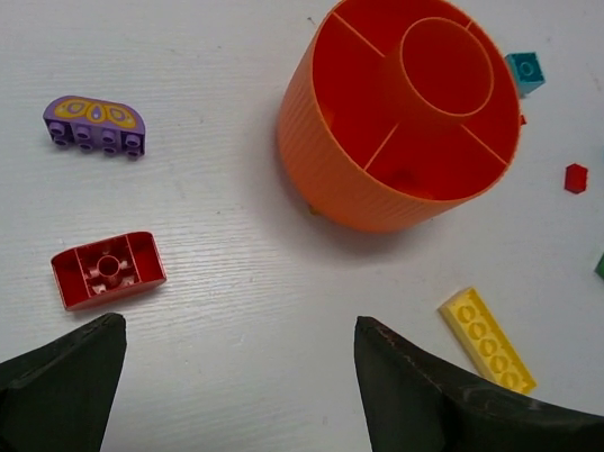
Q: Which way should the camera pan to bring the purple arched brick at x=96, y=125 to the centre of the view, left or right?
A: left
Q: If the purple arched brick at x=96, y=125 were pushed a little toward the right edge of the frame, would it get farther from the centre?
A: no
